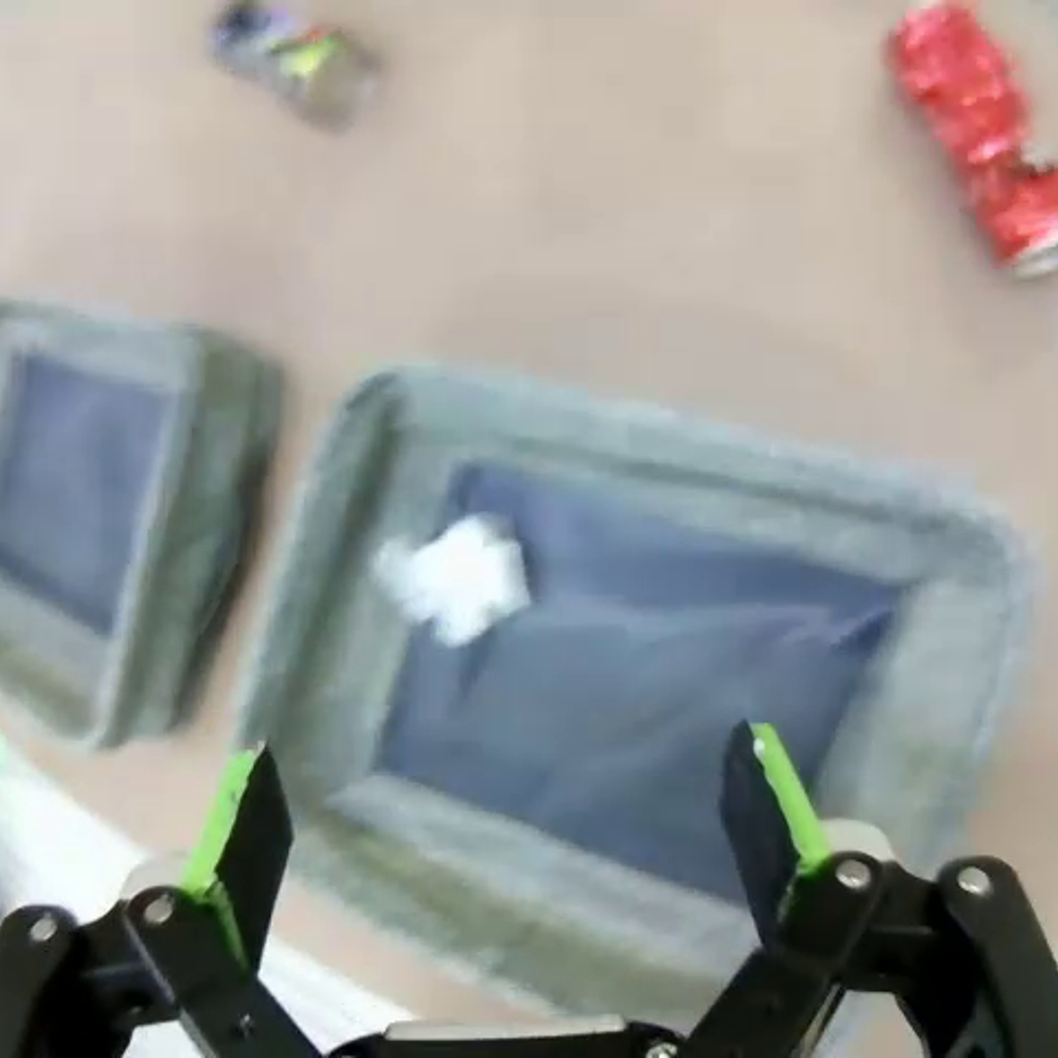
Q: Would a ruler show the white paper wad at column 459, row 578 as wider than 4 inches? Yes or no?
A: no
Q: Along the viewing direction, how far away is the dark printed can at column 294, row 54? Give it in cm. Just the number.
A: 36.9
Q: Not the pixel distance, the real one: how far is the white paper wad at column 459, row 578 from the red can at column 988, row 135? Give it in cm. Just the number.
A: 30.0
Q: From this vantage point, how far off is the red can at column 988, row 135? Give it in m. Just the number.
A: 0.253
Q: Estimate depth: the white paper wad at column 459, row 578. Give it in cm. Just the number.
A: 34.3
